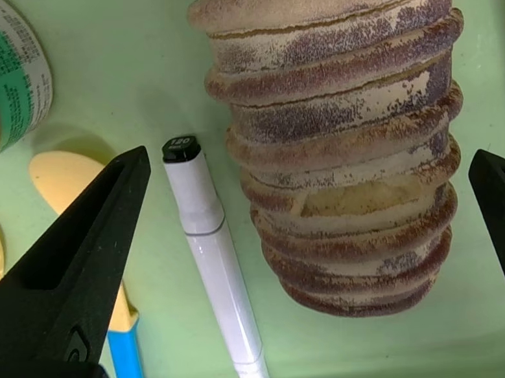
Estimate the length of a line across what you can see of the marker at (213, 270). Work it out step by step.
Physical size ≈ 1.8 cm
Endpoints: (200, 274), (238, 263)
Size in pixels = √((238 - 200)² + (274 - 263)²) = 40 px
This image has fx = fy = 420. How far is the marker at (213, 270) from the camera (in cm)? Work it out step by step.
Depth = focal length × physical size / size in pixels = 420 × 1.8 / 40 = 18.9 cm
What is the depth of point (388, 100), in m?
0.098
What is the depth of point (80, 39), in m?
0.153
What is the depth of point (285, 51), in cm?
9.4
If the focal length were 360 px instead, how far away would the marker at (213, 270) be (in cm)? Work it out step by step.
Depth = focal length × physical size / size in pixels = 360 × 1.8 / 40 = 16.2 cm
